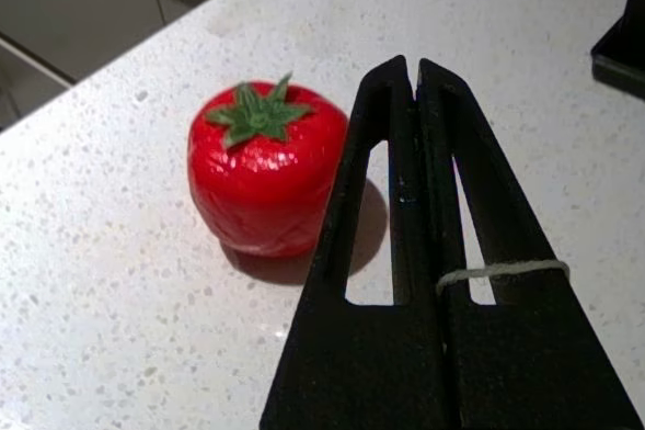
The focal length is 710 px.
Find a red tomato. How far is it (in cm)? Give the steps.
Location: (269, 127)
Edges: (235, 251), (282, 80)
Apparent size = sqrt((282 - 235)^2 + (251 - 80)^2) = 177 px
True size ≈ 7.5 cm
Depth = focal length * true size / apparent size = 710 * 7.5 / 177 = 30.1 cm
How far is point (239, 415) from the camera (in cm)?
27.0
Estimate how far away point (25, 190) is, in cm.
35.8
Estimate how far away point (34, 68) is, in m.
1.134
